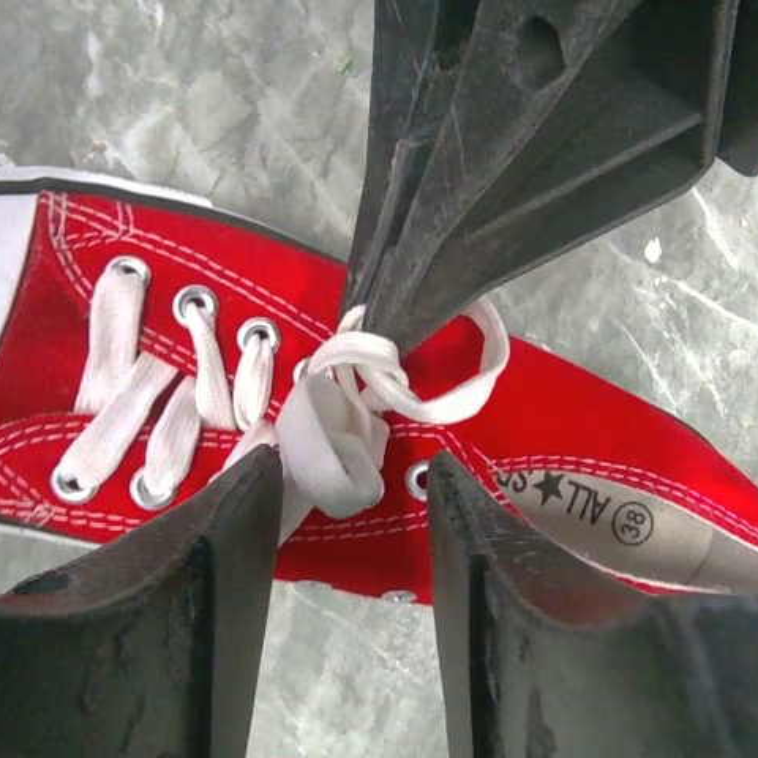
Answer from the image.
Measure how far the shoe is from the gripper's fingertips. [cm]

Close to 7 centimetres.

